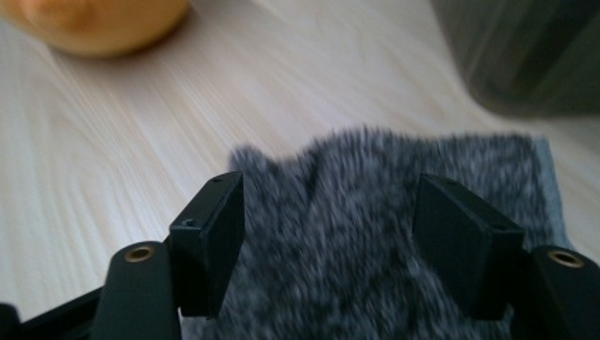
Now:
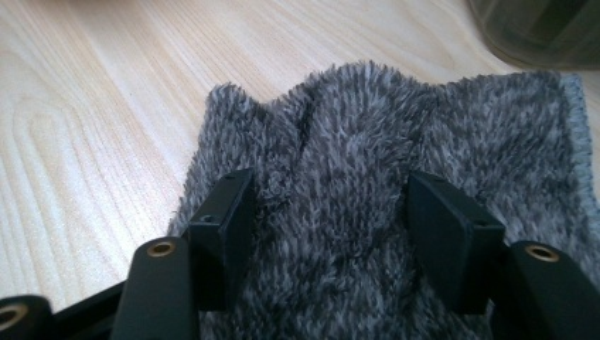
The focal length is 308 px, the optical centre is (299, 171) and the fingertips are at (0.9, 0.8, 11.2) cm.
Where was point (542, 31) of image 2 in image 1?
[522, 83]
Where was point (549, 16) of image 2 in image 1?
[527, 69]
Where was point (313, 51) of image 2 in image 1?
[319, 108]
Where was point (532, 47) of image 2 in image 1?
[514, 98]
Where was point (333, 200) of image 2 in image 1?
[335, 251]
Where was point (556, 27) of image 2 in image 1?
[534, 80]
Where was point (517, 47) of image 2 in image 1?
[499, 99]
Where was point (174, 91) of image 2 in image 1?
[200, 148]
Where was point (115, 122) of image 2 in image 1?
[150, 178]
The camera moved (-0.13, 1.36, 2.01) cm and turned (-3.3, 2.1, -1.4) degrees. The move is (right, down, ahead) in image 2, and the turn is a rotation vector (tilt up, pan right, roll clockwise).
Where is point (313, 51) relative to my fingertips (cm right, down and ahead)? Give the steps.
In image 1: (319, 108)
Lens distortion: small
Without the rotation = (319, 108) rotated by (3.3, -2.1, 1.4) degrees = (310, 90)
Shift in y = 90 - 51 = 39 px
Pixels from centre = 90 - 171 = -81 px
Depth = (focal length * move down - pixels from centre * move ahead) / shift = (308 * 1.36 - (-81) * 2.01) / 39 = (418.88 - (-162.81)) / 39 = 581.69 / 39 = 14.9 cm
Right of the camera = (x - centre x) * depth / focal length = (313 - 299) * 14.9 / 308 = 0.7 cm
Down from the camera = (y - centre y) * depth / focal length = (51 - 171) * 14.9 / 308 = -5.8 cm
From the fingertips = (right, down, depth) - fingertips = (0.7, -5.8, 14.9) - (0.9, 0.8, 11.2) = (-0.2, -6.6, 3.7) cm
Between the fingers? no
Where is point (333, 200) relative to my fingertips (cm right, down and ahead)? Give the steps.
In image 1: (335, 251)
Lens distortion: small
Without the rotation = (335, 251) rotated by (3.3, -2.1, 1.4) degrees = (321, 233)
Shift in y = 233 - 200 = 33 px
Pixels from centre = 233 - 171 = 62 px
Depth = (focal length * move down - pixels from centre * move ahead) / shift = (308 * 1.36 - 62 * 2.01) / 33 = (418.88 - 124.62) / 33 = 294.26 / 33 = 8.9 cm
Right of the camera = (x - centre x) * depth / focal length = (333 - 299) * 8.9 / 308 = 1.0 cm
Down from the camera = (y - centre y) * depth / focal length = (200 - 171) * 8.9 / 308 = 0.8 cm
From the fingertips = (right, down, depth) - fingertips = (1.0, 0.8, 8.9) - (0.9, 0.8, 11.2) = (0.1, 0.0, -2.3) cm
Between the fingers? yes
